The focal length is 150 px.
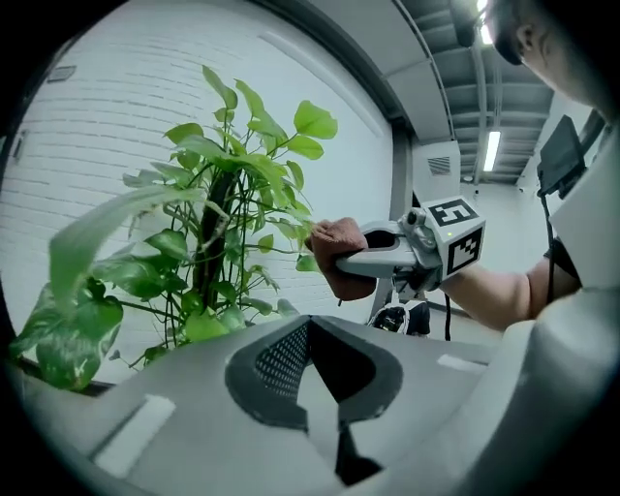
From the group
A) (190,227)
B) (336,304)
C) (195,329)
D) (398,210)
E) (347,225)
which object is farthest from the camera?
(398,210)

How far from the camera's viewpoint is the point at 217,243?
0.36 metres

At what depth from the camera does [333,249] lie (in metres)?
0.16

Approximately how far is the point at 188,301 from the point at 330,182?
3.636ft

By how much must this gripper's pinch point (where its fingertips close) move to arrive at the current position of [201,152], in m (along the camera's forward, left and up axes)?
(0.051, 0.164, 0.188)

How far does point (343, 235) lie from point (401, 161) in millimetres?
2291

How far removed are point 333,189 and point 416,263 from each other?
1.06 m

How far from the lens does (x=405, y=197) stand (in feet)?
5.45

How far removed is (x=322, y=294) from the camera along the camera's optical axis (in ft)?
3.93

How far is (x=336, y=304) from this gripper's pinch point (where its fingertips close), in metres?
1.36

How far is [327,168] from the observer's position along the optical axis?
1.04 metres

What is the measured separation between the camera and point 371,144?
140.3 centimetres

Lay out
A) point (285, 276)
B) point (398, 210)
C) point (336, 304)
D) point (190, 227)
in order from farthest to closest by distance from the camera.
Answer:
point (398, 210), point (336, 304), point (285, 276), point (190, 227)

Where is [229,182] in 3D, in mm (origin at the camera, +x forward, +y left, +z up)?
(363, 229, 179)

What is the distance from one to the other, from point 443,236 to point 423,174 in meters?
2.96

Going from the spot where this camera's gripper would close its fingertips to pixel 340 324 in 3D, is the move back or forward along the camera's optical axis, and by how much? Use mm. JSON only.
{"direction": "back", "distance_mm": 21}

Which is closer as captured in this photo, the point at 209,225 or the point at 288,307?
the point at 209,225

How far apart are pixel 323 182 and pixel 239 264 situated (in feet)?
2.91

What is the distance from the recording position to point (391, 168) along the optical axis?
1768 millimetres

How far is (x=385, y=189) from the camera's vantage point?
65.87 inches

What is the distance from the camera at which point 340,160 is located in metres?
1.12

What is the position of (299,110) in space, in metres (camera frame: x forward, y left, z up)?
(0.277, 0.026, 0.325)

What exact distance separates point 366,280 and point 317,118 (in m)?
0.35

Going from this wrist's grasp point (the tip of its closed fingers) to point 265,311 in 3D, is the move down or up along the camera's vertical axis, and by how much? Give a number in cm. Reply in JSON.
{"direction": "down", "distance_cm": 14.6}

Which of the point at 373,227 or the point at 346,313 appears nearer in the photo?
the point at 373,227

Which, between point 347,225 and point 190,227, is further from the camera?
point 190,227

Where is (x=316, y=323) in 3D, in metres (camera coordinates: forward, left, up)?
(0.094, -0.004, -0.053)
